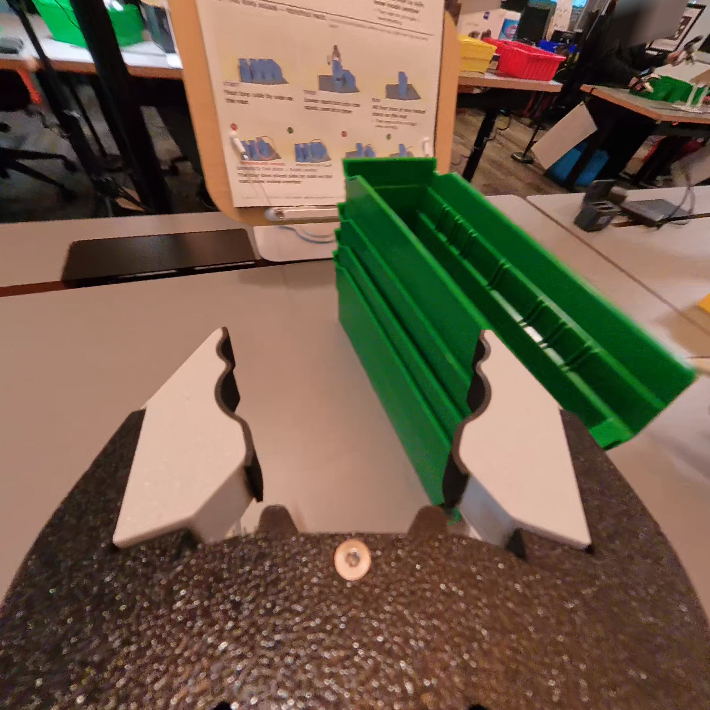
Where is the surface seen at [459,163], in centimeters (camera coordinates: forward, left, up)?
(292.2, -102.8, 187.7)

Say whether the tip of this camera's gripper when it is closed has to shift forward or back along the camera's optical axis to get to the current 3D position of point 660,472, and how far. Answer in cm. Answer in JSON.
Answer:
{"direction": "forward", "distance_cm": 18.7}

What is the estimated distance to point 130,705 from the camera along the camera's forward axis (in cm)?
3.7

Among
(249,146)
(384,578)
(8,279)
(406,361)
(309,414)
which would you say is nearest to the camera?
(384,578)

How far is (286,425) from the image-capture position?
0.317 meters

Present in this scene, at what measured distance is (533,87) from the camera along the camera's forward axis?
1.621 metres

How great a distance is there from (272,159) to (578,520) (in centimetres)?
43.1

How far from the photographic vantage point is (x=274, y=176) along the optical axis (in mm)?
368

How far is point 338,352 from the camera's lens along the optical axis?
0.386 metres

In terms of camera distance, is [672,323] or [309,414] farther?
[672,323]

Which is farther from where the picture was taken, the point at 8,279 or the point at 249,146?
the point at 8,279

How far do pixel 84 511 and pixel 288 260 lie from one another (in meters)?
0.467

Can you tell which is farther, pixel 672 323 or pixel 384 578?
pixel 672 323

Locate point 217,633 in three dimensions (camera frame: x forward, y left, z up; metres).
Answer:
(0.042, 0.019, -0.039)

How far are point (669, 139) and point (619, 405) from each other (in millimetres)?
4383

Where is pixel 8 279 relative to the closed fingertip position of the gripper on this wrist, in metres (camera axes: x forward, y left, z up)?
(0.237, 0.454, 0.084)

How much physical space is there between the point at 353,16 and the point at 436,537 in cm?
50.3

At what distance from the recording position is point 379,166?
11.27 inches

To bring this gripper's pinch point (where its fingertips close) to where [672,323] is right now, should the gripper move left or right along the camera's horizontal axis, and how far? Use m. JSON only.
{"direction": "right", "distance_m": 0.552}

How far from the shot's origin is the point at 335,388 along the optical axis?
35.3 cm

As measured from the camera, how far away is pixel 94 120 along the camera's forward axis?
231.8 cm

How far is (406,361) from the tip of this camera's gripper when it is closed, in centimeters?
11.1

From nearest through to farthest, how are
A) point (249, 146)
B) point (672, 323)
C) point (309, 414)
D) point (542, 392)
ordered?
point (542, 392) → point (309, 414) → point (249, 146) → point (672, 323)

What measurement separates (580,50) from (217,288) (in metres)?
4.080

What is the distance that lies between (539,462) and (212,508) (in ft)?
0.244

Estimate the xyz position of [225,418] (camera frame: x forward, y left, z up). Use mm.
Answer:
(82, 35, -17)

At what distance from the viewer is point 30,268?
407 mm
